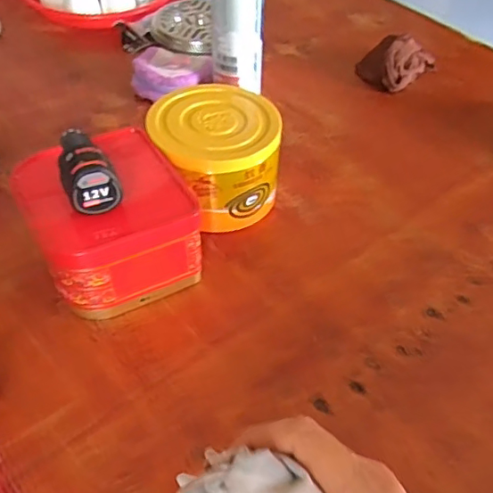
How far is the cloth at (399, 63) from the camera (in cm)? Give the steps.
Opposite edges: (364, 82), (414, 37)
Actual size ≈ 9.8 cm
Size in the image = √((414 - 364)² + (82 - 37)²) = 67 px
Focal length ≈ 550 px
Distance = focal length × actual size / size in the image = 550 × 9.8 / 67 = 80.4 cm
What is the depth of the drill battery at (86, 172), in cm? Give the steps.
Opposite edges: (66, 131), (105, 213)
Actual size ≈ 7.7 cm
Size in the image = √((105 - 66)² + (213 - 131)²) = 91 px
Distance = focal length × actual size / size in the image = 550 × 7.7 / 91 = 46.5 cm
